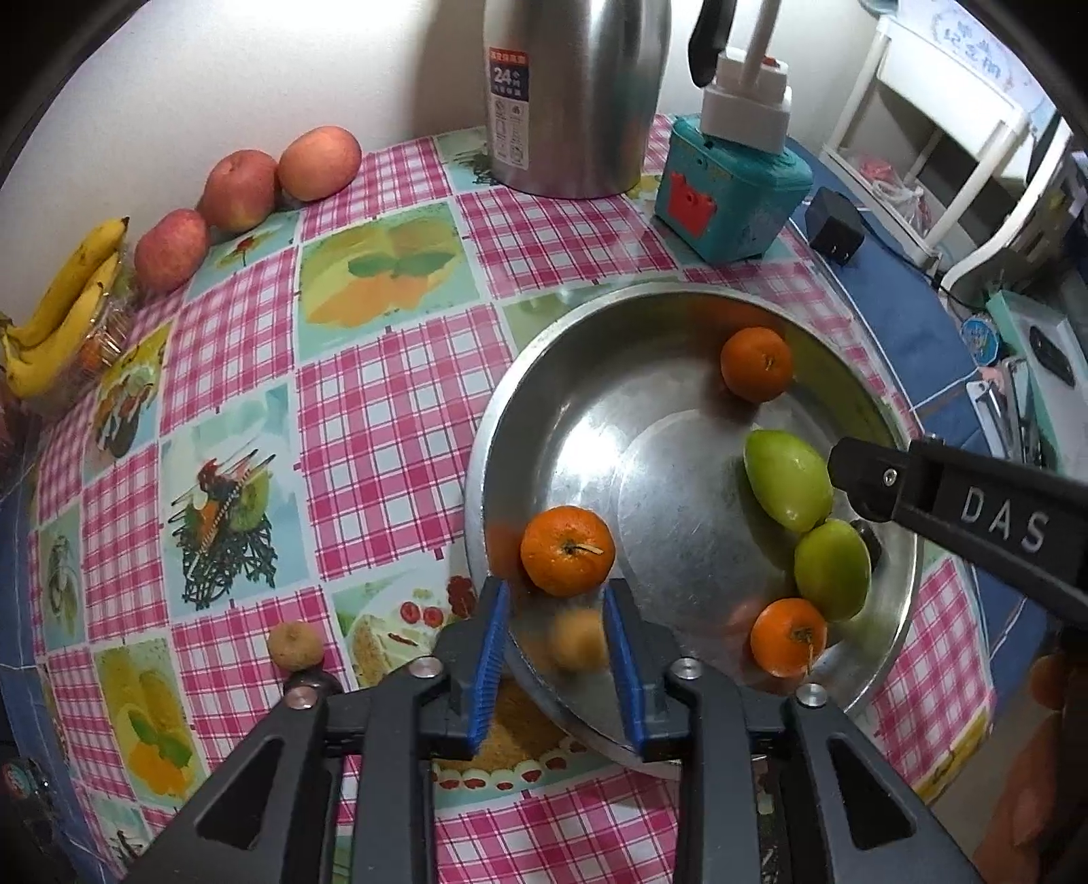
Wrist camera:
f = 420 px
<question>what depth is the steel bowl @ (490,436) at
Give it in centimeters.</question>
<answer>16.3 cm or so.</answer>
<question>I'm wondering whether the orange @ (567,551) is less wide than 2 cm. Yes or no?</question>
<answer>no</answer>
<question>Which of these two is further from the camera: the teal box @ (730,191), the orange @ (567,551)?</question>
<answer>My answer is the teal box.</answer>
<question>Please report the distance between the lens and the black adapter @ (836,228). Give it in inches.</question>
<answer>Estimated at 9.1 in.</answer>
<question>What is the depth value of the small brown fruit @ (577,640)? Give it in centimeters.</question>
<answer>Maybe 16.3 cm.</answer>
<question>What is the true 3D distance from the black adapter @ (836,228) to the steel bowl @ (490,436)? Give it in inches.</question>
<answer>Straight line: 12.6 in.</answer>
